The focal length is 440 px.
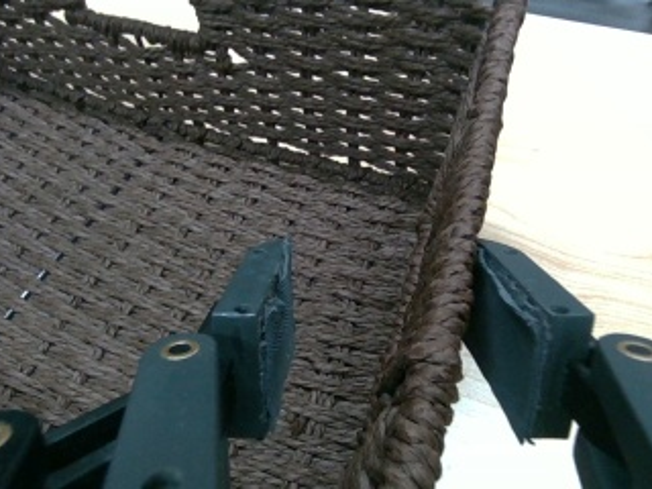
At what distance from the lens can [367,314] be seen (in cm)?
21.5

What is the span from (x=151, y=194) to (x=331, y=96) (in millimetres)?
116

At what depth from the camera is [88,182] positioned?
0.862 ft

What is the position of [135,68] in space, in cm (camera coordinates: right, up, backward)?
(-11.2, 10.4, -26.3)

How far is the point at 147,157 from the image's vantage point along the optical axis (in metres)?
0.273

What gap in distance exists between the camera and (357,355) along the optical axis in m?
0.204

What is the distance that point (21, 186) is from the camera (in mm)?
263

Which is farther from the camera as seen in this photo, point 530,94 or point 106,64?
point 530,94

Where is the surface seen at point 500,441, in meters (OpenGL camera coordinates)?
(0.075, -0.085, -0.187)

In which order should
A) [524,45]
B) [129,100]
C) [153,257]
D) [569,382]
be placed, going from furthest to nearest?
[524,45] → [129,100] → [153,257] → [569,382]

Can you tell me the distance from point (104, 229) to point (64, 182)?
0.047 m

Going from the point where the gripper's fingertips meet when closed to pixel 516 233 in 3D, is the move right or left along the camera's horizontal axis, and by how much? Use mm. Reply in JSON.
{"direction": "right", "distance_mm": 96}

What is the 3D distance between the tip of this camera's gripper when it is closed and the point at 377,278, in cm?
11.5

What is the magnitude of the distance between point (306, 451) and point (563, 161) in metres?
0.234

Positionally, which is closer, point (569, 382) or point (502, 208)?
point (569, 382)

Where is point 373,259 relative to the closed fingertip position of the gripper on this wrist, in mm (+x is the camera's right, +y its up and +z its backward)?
(13, 0, -120)

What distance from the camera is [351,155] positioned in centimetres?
25.4

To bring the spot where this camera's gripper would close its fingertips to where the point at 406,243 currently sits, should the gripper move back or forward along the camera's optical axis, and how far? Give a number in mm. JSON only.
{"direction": "forward", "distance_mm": 126}

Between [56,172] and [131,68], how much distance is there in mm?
77

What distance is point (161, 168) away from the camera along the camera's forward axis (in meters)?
0.268

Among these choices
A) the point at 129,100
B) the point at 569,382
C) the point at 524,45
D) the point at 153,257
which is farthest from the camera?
the point at 524,45

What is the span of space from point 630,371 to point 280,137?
227 millimetres

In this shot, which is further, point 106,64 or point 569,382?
point 106,64

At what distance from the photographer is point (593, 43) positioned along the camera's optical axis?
36.1cm

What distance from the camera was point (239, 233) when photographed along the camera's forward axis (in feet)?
0.792

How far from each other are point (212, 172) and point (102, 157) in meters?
0.070

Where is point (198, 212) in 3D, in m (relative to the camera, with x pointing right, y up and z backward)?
(-0.071, 0.018, -0.249)
